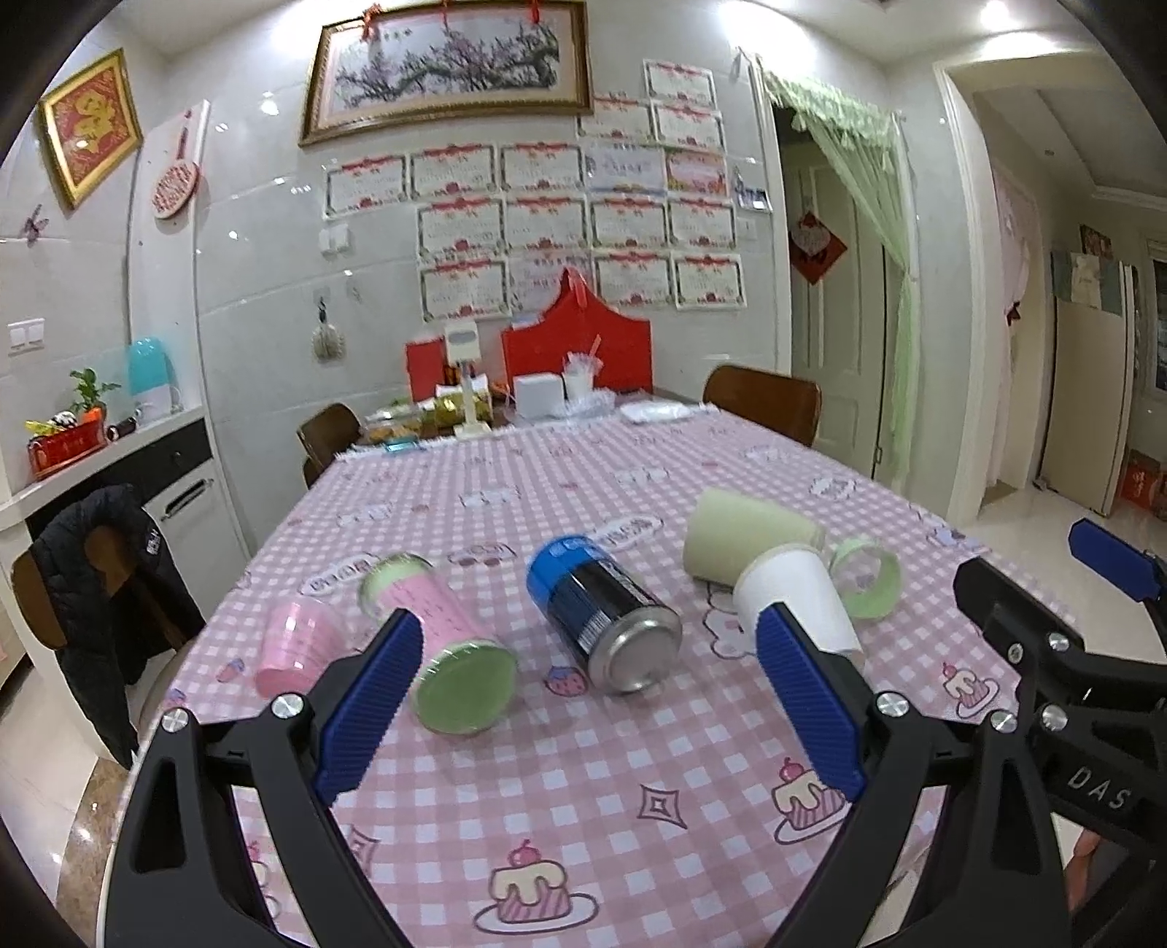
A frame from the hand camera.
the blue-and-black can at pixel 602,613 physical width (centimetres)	6.0
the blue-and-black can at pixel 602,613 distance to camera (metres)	0.251
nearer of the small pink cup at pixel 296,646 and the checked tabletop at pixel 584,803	checked tabletop
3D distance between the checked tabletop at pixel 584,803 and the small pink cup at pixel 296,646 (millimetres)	201
